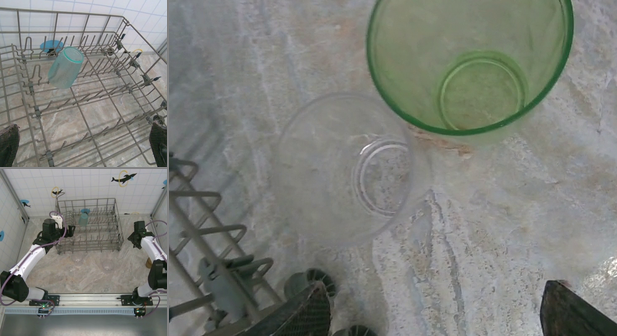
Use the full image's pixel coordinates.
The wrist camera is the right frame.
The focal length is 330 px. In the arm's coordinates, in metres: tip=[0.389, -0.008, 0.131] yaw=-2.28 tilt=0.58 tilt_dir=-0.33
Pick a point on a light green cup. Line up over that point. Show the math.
Light green cup: at (471, 54)
Spot straight below the gripper: (478, 248)
Gap right in the image ≈ -0.002 m
Gap up in the image ≈ 0.129 m
Image right, in the arm's axes = (cos(yaw), sin(yaw)) = (cos(-2.28), sin(-2.28)) = (-0.651, -0.759)
Image up, in the arm's axes = (-sin(yaw), cos(yaw)) = (0.759, -0.651)
Move = gap right × image right + gap up × image up = -0.002 × (-0.651, -0.759) + 0.129 × (0.759, -0.651) = (0.099, -0.082) m
Goal = tip + move = (0.389, -0.008) + (0.099, -0.082) = (0.488, -0.090) m
Length of the move = √(0.099² + (-0.082)²) = 0.129 m
Lined up before moving (within 0.02 m)? 0.129 ≥ 0.02, so no
